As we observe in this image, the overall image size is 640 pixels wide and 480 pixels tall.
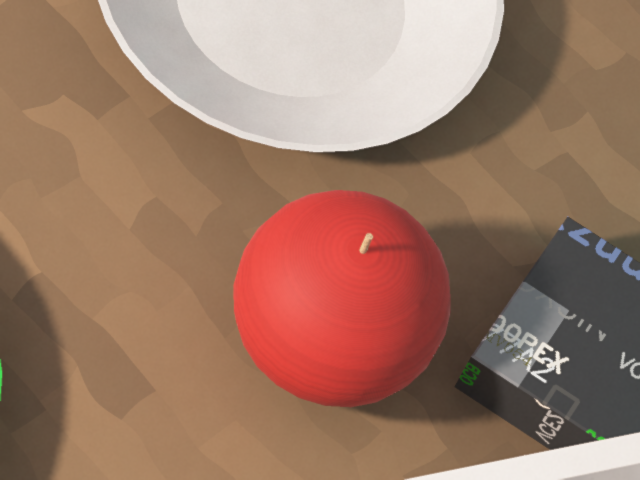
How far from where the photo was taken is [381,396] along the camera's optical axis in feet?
2.948

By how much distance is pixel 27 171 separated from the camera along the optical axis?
951 millimetres

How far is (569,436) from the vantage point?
923 mm

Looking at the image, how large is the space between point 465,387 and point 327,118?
0.119 m

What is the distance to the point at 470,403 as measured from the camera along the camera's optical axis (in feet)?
3.086

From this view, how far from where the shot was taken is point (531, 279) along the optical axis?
3.083 ft

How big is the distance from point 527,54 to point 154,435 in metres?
0.232

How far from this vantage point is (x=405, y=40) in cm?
100.7

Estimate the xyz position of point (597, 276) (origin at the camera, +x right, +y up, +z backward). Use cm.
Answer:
(10.3, -1.4, -94.6)

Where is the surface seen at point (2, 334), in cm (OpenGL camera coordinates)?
(-11.4, -3.4, -91.7)

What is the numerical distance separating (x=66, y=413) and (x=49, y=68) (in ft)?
0.475

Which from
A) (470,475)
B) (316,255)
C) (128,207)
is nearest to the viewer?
(470,475)

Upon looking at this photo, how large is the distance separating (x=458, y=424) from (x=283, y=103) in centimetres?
14.3

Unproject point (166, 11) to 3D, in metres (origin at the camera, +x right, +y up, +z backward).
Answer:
(-0.060, 0.089, -0.990)

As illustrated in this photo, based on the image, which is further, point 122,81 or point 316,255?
point 122,81

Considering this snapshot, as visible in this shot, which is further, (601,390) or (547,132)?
(547,132)

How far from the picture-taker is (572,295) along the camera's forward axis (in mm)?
940

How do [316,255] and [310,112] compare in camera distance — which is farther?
[310,112]

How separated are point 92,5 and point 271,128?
3.61 inches

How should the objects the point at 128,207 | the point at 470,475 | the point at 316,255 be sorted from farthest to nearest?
the point at 128,207
the point at 316,255
the point at 470,475

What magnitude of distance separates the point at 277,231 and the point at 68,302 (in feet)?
0.293

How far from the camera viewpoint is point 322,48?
3.278ft

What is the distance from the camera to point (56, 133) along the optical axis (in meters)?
0.962
